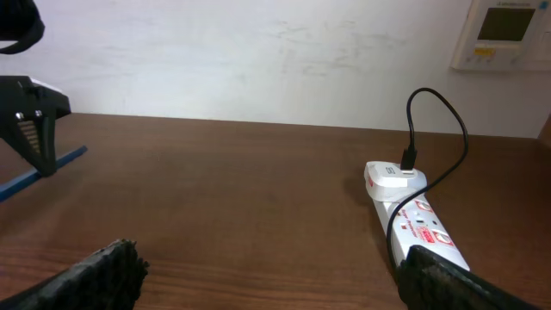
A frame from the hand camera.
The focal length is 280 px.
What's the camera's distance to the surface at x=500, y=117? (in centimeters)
around 59.9 cm
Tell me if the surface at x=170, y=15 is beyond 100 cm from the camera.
no
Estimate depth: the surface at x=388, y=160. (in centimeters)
around 50.5 cm
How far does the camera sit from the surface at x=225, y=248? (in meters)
around 0.314 m
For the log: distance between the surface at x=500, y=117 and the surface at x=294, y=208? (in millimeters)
around 536 mm
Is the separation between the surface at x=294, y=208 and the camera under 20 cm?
no
